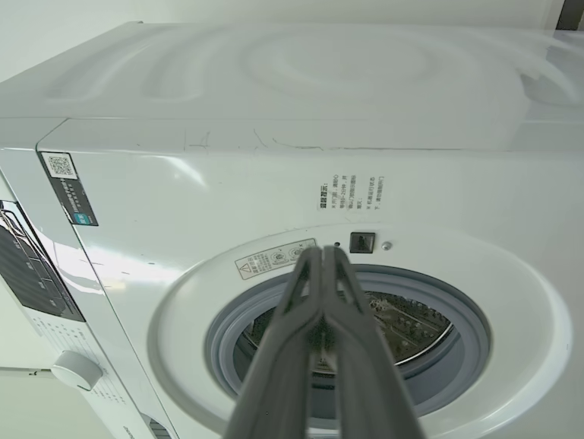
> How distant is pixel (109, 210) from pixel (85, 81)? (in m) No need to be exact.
Straight line: 0.16 m.
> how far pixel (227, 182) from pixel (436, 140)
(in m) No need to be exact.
Roughly 0.16 m in a straight line.
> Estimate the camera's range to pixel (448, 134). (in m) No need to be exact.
0.27 m, roughly.
